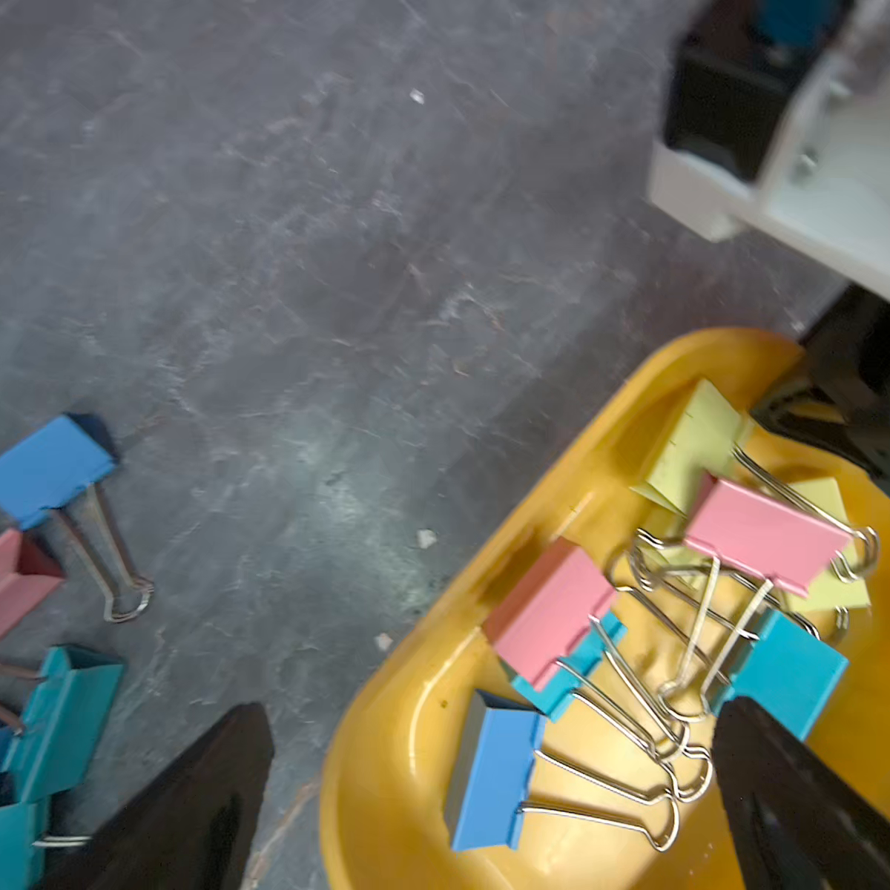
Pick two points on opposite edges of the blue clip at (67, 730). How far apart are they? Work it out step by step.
True span ≈ 3.6 cm
Edge pixels: (23, 712), (96, 742)
Apparent span = √((96 - 23)² + (742 - 712)²) = 79 px
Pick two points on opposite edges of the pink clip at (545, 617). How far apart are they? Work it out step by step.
True span ≈ 5.0 cm
Edge pixels: (506, 662), (594, 563)
Apparent span = √((594 - 506)² + (662 - 563)²) = 132 px
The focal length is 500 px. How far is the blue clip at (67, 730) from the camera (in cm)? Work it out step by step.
Depth = focal length · true span / apparent span = 500 · 3.6 / 79 = 22.8 cm
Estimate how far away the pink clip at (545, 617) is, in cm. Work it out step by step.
Depth = focal length · true span / apparent span = 500 · 5.0 / 132 = 18.9 cm
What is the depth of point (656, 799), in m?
0.213
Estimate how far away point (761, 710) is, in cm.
8.7
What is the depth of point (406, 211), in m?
0.282
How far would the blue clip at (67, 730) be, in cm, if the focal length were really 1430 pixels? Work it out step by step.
Depth = focal length · true span / apparent span = 1430 · 3.6 / 79 = 65.2 cm
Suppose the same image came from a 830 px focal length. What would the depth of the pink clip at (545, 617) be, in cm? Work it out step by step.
Depth = focal length · true span / apparent span = 830 · 5.0 / 132 = 31.4 cm
